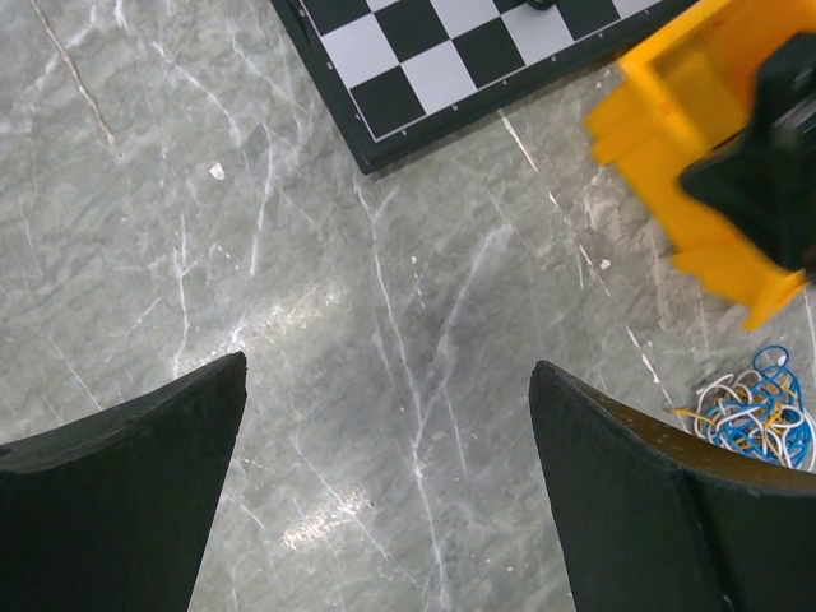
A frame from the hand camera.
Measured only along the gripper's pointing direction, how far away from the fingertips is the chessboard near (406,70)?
about 0.224 metres

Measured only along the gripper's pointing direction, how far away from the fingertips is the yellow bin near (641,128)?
about 0.185 metres

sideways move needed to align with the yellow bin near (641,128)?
0.140 metres to the right

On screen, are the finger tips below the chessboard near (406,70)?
yes

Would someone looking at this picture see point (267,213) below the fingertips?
no

